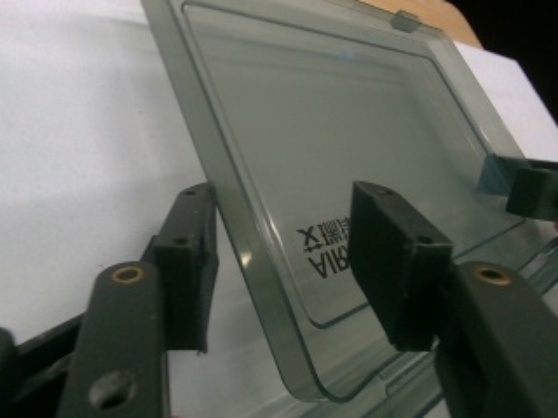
<question>Let me know the depth of point (14, 265). [m] Tell me briefly.</question>
<answer>Point (14, 265) lies at roughly 0.081 m from the camera.</answer>
<question>Which has the lower depth value, point (455, 162) or point (194, 307)? Tell me briefly.</question>
<answer>Point (455, 162) and point (194, 307) differ in depth, and the closer of them is point (194, 307).</answer>
<question>depth of point (452, 112)
[m] Tell me briefly.</question>
<answer>The camera is separated from point (452, 112) by 0.277 m.</answer>
<question>What's the 3D distance point (356, 25) to point (455, 162), in m? Tell me briefly.</question>
<answer>Point (356, 25) and point (455, 162) sit about 0.107 m from each other.</answer>
